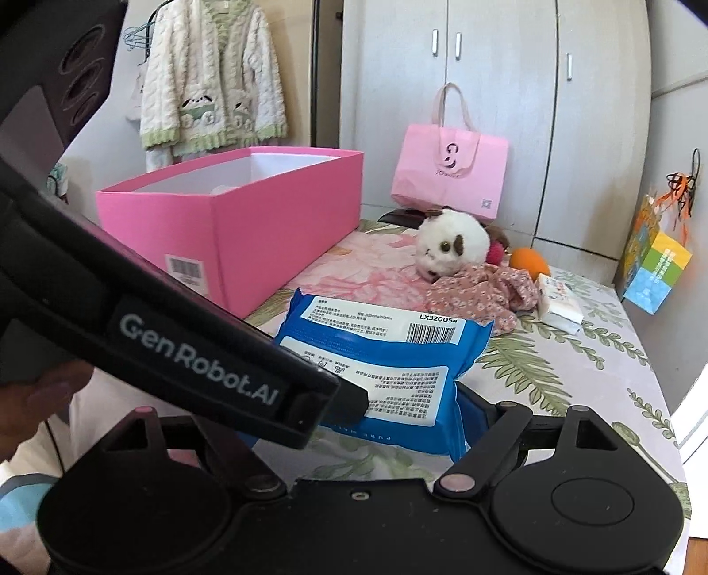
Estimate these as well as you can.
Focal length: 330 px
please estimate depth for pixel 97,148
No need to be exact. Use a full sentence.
In this image, the depth of pixel 97,148 is roughly 0.98 meters.
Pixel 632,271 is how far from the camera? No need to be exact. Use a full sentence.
Relative to the camera, pixel 632,271 sits at a depth of 0.58 meters.
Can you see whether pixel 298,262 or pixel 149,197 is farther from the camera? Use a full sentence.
Of pixel 298,262 and pixel 149,197, the more distant from the viewpoint is pixel 298,262.
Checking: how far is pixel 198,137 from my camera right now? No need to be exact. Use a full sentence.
From where the picture was taken, pixel 198,137 is about 0.86 meters away.
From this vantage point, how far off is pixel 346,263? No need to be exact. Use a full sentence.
From the lens, pixel 346,263 is about 0.37 meters away.
